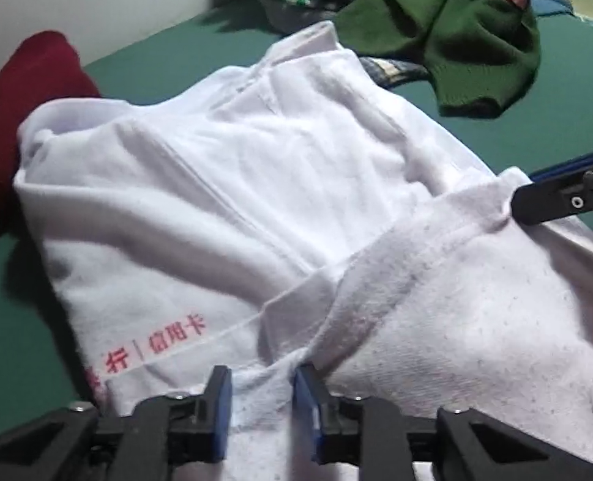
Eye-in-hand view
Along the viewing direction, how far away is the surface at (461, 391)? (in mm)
Looks like 143 millimetres.
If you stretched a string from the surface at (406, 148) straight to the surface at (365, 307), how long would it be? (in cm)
Close to 10.8 centimetres.
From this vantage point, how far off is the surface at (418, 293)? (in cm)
It's about 15.7 centimetres away.
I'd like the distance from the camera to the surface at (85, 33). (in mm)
It's roughly 439 millimetres from the lens.
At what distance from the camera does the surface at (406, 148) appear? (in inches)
Estimated at 9.2 inches.
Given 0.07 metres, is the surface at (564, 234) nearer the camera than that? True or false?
False.
